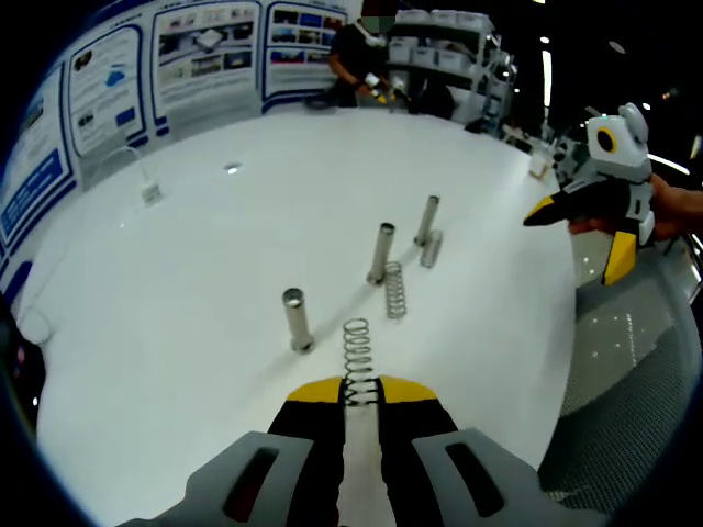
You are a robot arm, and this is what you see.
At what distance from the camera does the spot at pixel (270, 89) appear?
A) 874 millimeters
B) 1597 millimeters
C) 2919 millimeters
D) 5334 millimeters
B
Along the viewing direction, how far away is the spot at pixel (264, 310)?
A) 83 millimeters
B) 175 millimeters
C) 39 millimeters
B
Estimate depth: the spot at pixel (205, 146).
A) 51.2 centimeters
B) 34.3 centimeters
A
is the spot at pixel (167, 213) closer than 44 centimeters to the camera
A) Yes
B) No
A
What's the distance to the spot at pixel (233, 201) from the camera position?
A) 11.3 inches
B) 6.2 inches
A
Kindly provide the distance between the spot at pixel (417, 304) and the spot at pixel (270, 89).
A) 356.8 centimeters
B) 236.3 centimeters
B
